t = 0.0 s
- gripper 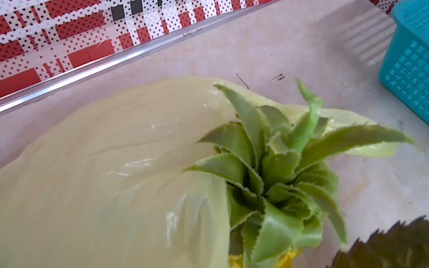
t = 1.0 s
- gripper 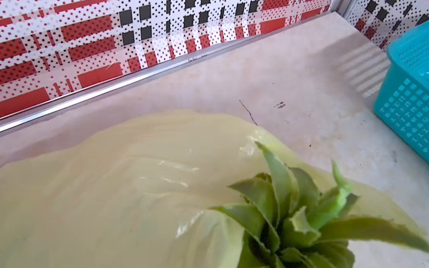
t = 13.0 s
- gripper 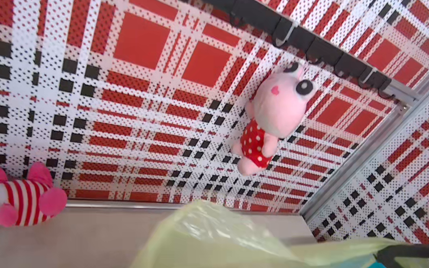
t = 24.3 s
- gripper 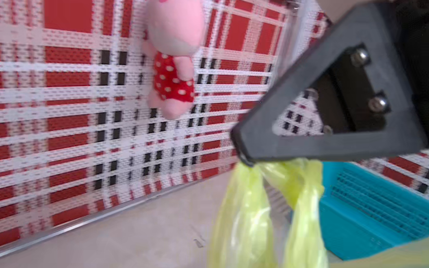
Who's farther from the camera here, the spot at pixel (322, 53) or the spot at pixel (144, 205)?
Farther: the spot at pixel (144, 205)

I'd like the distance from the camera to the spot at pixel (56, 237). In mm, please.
Its depth is about 452 millimeters.

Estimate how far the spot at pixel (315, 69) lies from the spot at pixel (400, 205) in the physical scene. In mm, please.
roughly 683 millimeters

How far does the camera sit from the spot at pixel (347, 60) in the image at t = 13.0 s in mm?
Close to 518 millimeters.

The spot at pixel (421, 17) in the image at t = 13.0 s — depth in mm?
Roughly 560 millimeters from the viewpoint.

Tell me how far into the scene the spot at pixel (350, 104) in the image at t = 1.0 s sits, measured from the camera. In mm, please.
Roughly 478 millimeters from the viewpoint.

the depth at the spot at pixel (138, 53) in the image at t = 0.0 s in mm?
About 438 millimeters from the camera.

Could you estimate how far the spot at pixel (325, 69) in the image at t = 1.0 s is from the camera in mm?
523 millimeters or so.

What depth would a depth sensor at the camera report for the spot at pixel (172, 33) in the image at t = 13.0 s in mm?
Approximately 431 millimeters.

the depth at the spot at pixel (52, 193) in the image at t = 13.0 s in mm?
460 millimeters from the camera.

